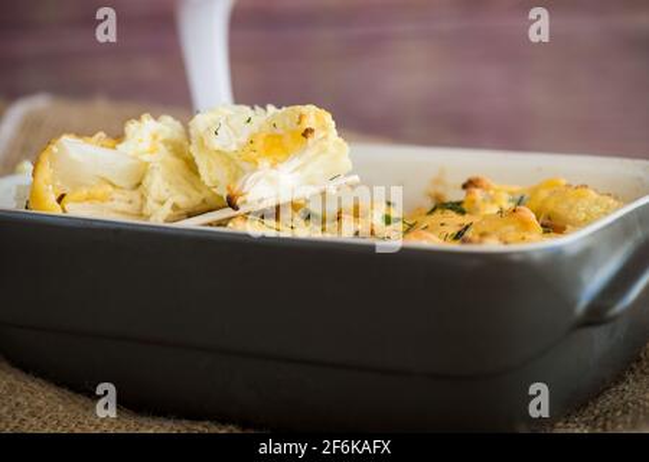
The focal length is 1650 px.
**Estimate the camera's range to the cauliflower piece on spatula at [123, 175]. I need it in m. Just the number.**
0.590

